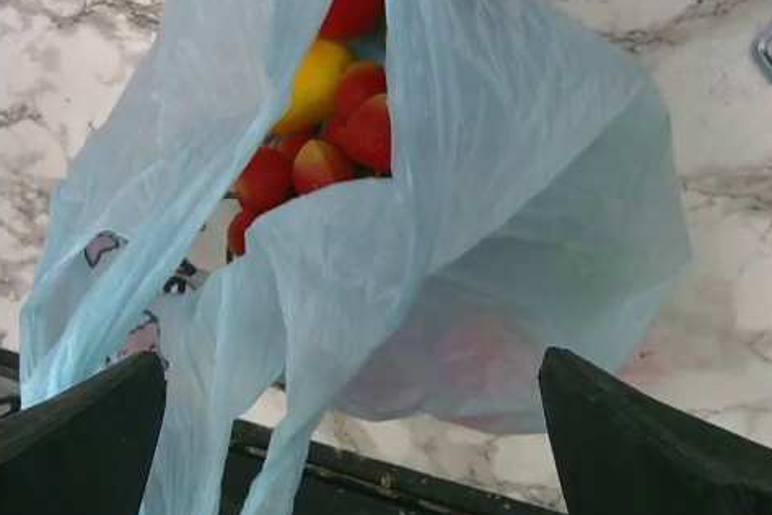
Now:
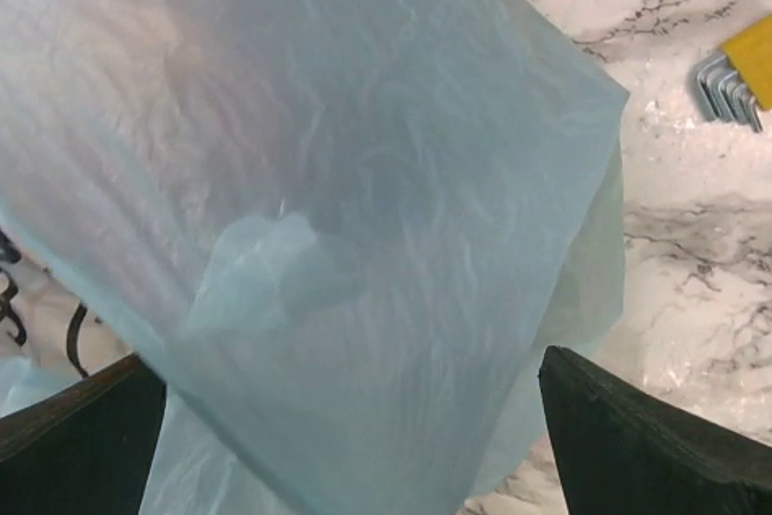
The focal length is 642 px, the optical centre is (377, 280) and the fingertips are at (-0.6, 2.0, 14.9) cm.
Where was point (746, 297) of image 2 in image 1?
out of view
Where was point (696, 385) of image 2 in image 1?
out of view
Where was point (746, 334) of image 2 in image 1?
out of view
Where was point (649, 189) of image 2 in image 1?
[724, 152]
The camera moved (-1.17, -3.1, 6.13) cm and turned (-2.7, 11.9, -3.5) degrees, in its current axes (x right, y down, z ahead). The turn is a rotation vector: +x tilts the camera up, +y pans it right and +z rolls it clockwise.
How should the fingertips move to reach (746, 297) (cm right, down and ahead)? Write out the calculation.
Match in image 1: out of view, so can't triangulate
Depth by eye ≈ 28.0 cm
Right of the camera ≈ 16.3 cm
Down from the camera ≈ 0.7 cm
Offset = (right, down, depth) - fingertips = (16.3, 0.7, 28.0) - (-0.6, 2.0, 14.9) = (16.9, -1.3, 13.1) cm
Would closing now pinch that exact spot? no
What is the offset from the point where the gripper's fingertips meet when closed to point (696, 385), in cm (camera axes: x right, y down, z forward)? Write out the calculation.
Match in image 1: out of view, so can't triangulate
Depth by eye ≈ 29.2 cm
Right of the camera ≈ 14.7 cm
Down from the camera ≈ 4.8 cm
Offset = (right, down, depth) - fingertips = (14.7, 4.8, 29.2) - (-0.6, 2.0, 14.9) = (15.3, 2.8, 14.3) cm
Would closing now pinch that exact spot? no
